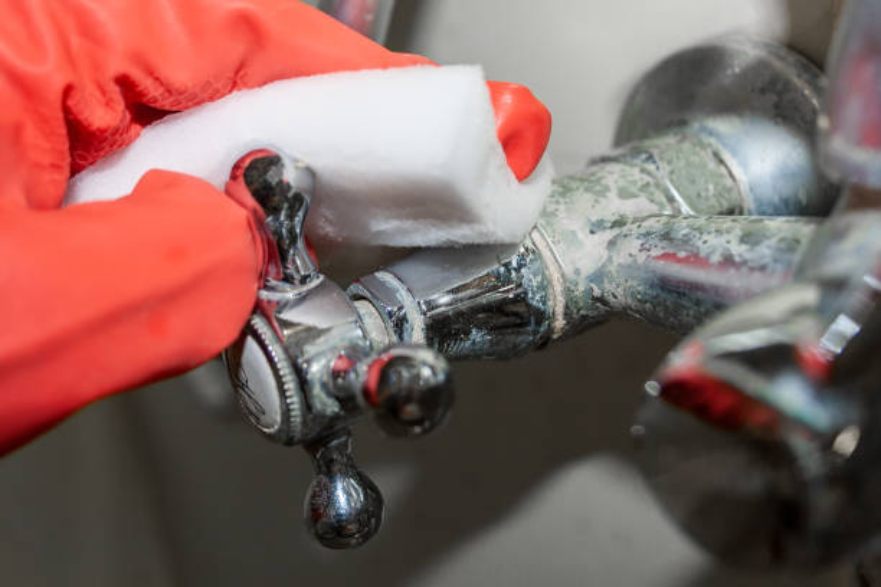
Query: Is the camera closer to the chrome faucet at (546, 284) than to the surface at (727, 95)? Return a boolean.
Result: True
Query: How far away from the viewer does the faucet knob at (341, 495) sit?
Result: Approximately 241 mm.
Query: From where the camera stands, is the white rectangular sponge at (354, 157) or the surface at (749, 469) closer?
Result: The surface at (749, 469).
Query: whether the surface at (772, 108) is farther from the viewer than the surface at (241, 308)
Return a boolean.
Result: True
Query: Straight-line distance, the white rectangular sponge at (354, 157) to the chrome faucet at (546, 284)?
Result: Approximately 53 mm.
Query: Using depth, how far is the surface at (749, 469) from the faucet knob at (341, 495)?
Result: Approximately 85 mm.
